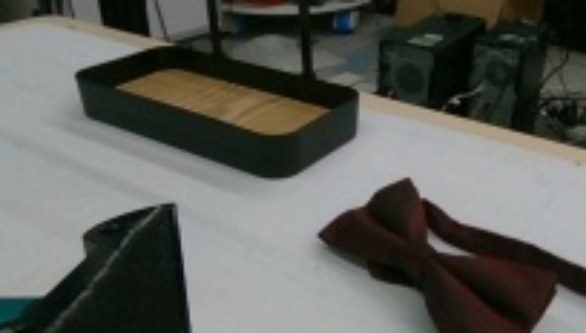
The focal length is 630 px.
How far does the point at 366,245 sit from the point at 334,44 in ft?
8.950

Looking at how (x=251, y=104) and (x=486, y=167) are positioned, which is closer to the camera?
(x=486, y=167)

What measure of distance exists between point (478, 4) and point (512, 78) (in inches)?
36.19

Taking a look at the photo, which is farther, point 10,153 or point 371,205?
point 10,153

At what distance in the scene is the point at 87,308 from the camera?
0.072m

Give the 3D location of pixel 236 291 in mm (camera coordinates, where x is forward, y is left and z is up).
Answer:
(293, 25, -58)

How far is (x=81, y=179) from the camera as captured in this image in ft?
1.304

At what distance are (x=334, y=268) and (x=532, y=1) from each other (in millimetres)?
2626

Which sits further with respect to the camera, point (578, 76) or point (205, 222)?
point (578, 76)

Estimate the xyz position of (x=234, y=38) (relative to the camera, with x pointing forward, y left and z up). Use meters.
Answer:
(3.086, 0.269, 0.605)

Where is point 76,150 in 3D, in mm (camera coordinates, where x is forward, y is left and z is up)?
(434, 141, 9)

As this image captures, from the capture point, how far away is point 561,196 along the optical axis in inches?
14.07

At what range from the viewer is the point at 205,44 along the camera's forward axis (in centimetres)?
297.4

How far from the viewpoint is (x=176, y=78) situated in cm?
52.5

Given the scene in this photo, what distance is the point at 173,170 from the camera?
0.404 meters

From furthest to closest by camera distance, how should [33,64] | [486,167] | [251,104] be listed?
[33,64] → [251,104] → [486,167]

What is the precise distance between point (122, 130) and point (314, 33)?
8.998 feet

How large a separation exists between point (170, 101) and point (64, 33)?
0.890 feet

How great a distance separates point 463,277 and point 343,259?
0.232ft

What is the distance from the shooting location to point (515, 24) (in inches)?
74.32

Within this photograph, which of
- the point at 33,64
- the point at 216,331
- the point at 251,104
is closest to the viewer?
the point at 216,331

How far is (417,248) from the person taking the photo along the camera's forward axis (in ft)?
0.905

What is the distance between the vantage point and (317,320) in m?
0.272
